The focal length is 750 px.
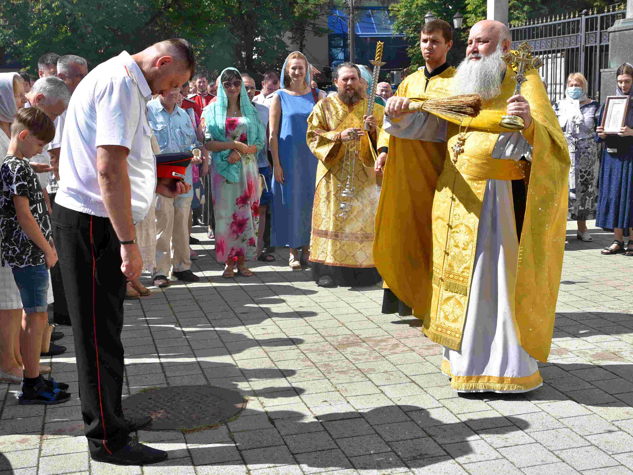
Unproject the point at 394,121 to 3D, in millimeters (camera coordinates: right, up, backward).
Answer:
(496, 738, -4734)

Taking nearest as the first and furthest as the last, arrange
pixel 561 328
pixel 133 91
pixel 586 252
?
pixel 133 91
pixel 561 328
pixel 586 252

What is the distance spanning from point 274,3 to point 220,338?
3106 cm

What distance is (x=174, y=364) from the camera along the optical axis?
17.4 feet

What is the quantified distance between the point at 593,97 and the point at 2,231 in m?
11.1

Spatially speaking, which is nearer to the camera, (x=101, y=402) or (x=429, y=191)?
(x=101, y=402)

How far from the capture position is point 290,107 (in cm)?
855

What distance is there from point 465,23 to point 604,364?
4168cm

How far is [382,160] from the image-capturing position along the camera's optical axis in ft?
20.2

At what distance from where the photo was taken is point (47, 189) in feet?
20.2

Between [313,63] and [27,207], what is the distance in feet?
162

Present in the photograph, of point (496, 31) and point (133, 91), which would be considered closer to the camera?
point (133, 91)

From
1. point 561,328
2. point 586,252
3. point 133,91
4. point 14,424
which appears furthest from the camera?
point 586,252

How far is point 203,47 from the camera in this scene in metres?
32.0

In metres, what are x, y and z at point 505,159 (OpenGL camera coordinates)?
(1.16, 0.48, -4.57)

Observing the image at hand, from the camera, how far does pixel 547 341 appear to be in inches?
181

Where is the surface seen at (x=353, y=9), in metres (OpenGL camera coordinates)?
(1.78, 10.85, -35.50)

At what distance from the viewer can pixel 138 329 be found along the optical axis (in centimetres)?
622

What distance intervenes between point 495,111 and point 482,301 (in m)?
1.17

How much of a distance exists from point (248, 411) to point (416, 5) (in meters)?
45.4

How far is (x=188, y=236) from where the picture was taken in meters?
8.21

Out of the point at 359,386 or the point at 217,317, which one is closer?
the point at 359,386

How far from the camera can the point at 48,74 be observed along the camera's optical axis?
775 centimetres
